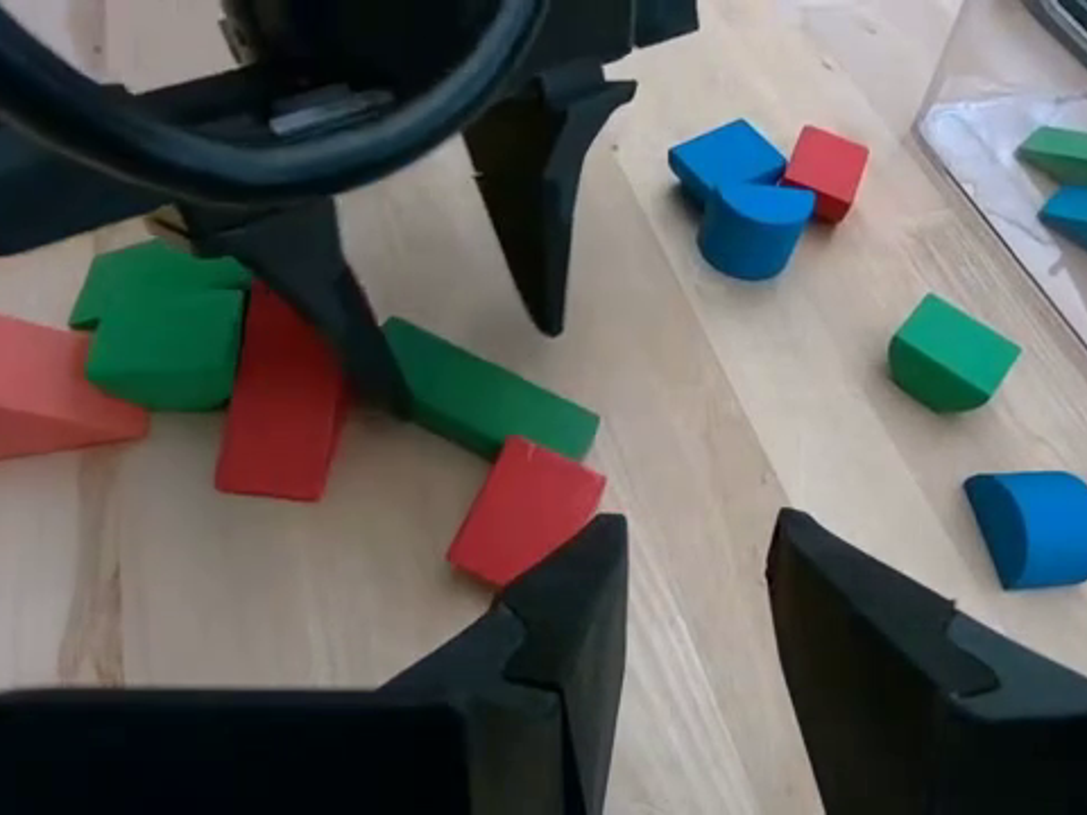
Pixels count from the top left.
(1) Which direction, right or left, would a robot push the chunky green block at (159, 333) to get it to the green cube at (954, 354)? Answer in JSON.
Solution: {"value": "right"}
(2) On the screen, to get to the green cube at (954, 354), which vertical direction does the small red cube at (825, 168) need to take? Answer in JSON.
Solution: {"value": "down"}
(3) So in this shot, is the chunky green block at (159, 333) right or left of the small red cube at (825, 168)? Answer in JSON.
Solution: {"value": "left"}
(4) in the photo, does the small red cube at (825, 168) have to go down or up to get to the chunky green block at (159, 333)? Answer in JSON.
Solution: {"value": "down"}
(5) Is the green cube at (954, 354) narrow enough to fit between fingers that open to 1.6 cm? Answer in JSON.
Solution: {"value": false}
